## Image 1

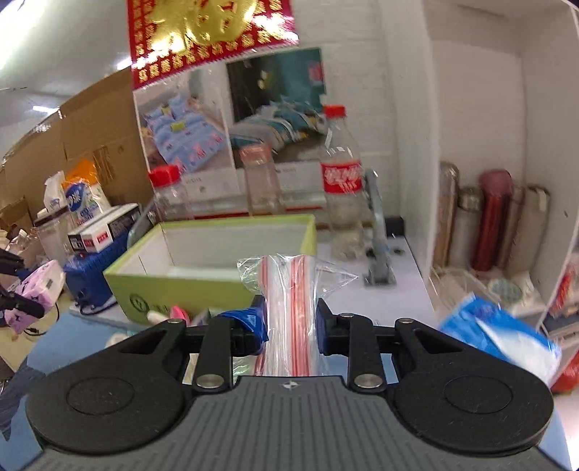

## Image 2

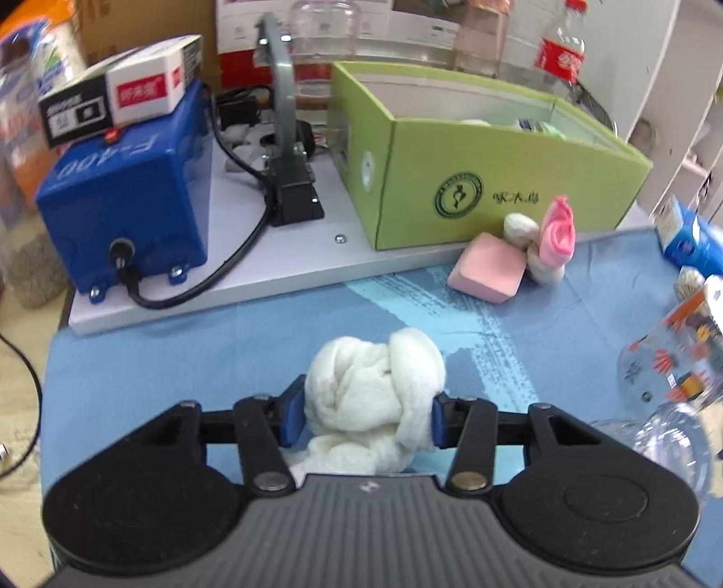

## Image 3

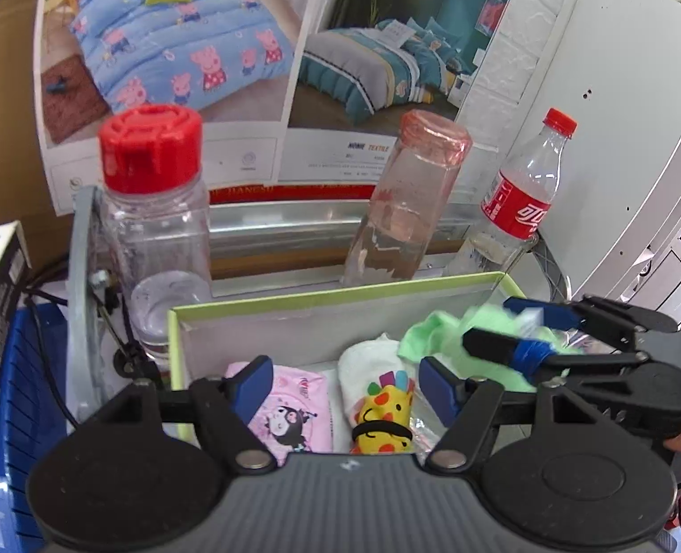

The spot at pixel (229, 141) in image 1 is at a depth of 49.3 centimetres.
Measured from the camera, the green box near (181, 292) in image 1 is 29.1 centimetres away.
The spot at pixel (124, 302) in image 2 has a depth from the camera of 16.2 centimetres.
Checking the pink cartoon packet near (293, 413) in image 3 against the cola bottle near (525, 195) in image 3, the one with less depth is the pink cartoon packet.
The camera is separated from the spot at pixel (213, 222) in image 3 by 23.1 centimetres.
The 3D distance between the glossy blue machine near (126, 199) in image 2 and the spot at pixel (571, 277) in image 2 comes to 31.8 centimetres.
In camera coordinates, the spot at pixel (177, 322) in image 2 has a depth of 17.6 centimetres.
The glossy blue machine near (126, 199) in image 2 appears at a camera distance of 13.5 centimetres.
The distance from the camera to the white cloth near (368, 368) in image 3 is 23.6 centimetres.
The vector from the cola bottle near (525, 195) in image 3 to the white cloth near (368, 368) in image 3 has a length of 20.1 centimetres.
